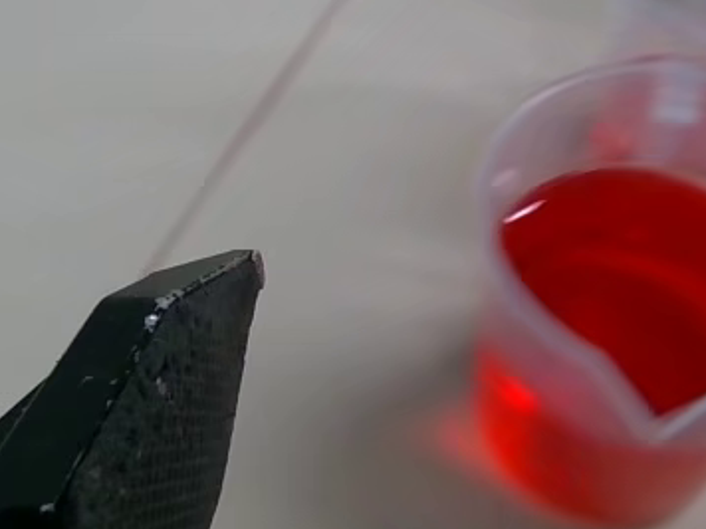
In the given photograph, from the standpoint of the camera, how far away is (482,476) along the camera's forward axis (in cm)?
23.3

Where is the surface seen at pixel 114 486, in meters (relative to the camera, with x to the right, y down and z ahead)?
(-0.019, 0.017, 0.066)

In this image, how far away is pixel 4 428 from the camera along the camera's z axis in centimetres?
6.6

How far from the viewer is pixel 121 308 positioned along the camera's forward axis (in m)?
0.077

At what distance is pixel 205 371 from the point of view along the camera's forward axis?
84mm

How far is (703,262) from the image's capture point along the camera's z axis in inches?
8.54

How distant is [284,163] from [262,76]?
5.2 centimetres

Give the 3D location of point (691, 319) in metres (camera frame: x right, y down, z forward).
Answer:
(0.102, 0.017, 0.227)

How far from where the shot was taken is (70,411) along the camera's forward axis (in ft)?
0.216

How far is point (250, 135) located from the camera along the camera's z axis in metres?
0.323

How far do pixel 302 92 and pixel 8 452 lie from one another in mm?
285

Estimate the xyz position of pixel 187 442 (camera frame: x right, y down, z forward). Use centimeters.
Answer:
(-1.6, 1.7, 7.9)

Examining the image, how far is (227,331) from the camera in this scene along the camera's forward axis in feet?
0.296

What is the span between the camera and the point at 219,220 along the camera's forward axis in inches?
11.79

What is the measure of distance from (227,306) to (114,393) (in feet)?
0.082
